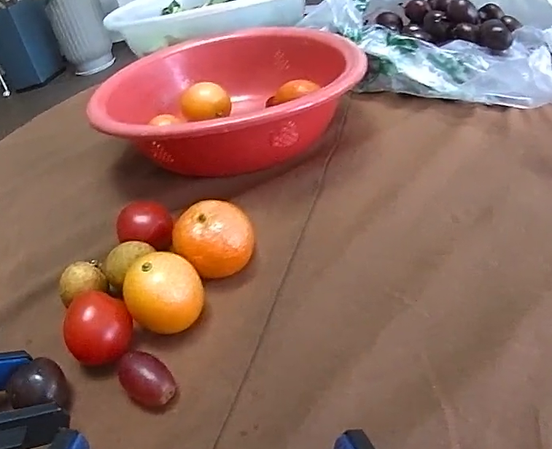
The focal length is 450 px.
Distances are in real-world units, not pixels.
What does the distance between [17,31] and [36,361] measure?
2.50m

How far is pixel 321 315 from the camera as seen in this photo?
0.20 metres

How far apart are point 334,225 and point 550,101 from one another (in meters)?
0.18

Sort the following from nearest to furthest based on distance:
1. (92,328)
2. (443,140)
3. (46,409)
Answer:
(46,409) → (92,328) → (443,140)

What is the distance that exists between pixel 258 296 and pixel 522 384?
0.13m

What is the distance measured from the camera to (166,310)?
0.18 meters

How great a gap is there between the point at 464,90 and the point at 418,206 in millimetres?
131

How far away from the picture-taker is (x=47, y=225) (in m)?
0.28

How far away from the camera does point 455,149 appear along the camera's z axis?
11.59 inches

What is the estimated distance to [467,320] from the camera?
0.19 m

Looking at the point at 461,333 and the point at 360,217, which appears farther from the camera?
the point at 360,217

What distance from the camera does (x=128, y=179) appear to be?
0.31 m

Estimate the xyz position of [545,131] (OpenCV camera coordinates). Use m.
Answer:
(0.219, -0.087, 0.313)

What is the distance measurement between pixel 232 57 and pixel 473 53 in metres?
0.20

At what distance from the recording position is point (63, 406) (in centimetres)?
16.5

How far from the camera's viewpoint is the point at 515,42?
1.102ft

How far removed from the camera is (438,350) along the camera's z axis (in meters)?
0.17

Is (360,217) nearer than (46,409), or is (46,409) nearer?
(46,409)

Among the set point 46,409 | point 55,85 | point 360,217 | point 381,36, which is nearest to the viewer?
point 46,409

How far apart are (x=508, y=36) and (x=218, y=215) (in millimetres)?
313

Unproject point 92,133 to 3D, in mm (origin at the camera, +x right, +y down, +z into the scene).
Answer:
(-169, -93, 395)

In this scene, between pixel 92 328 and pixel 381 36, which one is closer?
pixel 92 328

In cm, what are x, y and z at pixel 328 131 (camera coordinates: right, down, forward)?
(3.9, -6.9, 32.4)
